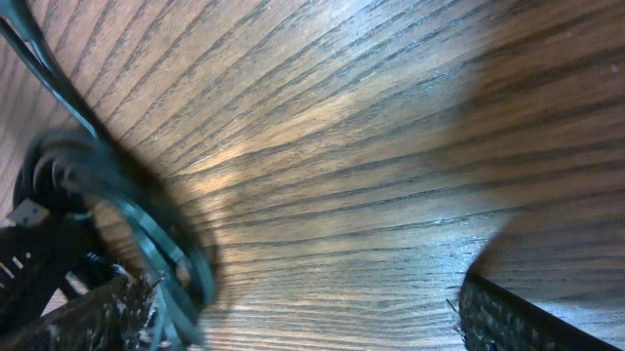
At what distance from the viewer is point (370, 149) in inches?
3.57

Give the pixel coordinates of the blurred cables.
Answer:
[147, 234]

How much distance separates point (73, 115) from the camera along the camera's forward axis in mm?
143

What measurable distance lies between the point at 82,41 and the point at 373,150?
0.119m

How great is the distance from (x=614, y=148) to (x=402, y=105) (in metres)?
0.045

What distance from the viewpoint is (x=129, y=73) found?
0.118 meters

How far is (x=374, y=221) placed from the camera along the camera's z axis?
0.101 meters

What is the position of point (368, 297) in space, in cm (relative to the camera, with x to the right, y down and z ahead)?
(2.2, 4.5, 11.6)

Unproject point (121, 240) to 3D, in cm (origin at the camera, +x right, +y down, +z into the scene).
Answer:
(-10.1, 3.6, 16.9)

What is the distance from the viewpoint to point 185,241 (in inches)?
5.74

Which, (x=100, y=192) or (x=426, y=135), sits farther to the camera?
(x=100, y=192)

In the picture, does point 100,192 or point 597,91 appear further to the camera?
point 100,192

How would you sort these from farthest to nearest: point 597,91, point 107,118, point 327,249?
1. point 107,118
2. point 327,249
3. point 597,91

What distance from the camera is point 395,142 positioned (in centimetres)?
8.7

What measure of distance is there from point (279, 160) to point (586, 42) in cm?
8.1

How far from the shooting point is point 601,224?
2.92 inches

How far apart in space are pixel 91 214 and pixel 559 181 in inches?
7.99

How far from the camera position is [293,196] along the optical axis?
110 millimetres
